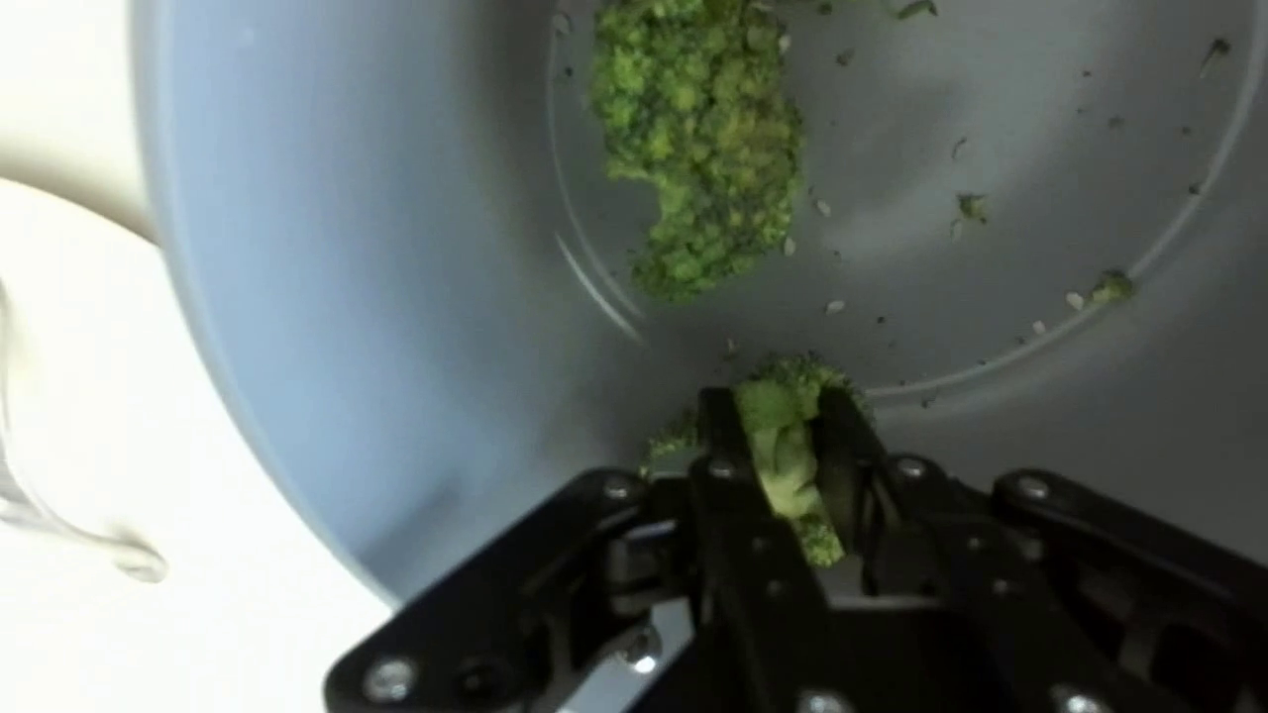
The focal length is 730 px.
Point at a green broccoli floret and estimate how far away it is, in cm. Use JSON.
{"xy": [697, 115], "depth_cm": 13.9}
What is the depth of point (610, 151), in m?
0.145
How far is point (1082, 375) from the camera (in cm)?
19.5
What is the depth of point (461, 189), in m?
0.158
